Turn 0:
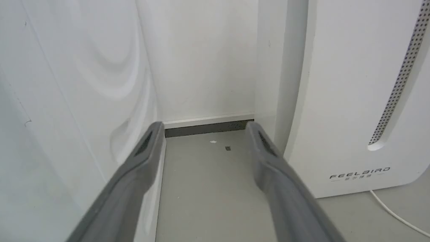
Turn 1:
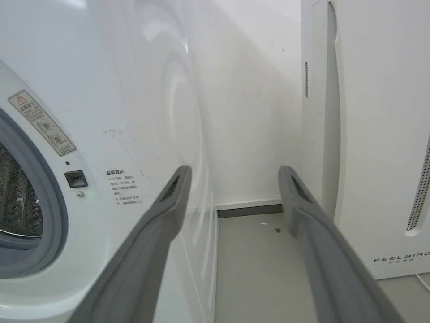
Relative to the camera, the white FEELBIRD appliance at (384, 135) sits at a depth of 0.372 meters.
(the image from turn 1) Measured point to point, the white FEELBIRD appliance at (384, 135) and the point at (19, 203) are 0.888 meters apart.
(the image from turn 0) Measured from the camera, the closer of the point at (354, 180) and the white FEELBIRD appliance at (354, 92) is the white FEELBIRD appliance at (354, 92).
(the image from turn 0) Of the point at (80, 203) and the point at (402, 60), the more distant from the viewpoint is the point at (402, 60).
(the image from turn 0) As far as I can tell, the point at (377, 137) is 0.433 meters from the camera.
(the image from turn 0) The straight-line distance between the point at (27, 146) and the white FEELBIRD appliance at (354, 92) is 0.442 meters.
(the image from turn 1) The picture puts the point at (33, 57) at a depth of 0.212 meters.
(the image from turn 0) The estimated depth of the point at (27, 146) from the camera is 0.159 meters.
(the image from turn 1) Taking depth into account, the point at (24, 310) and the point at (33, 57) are 0.442 meters apart.
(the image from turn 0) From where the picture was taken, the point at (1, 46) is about 0.128 meters away.
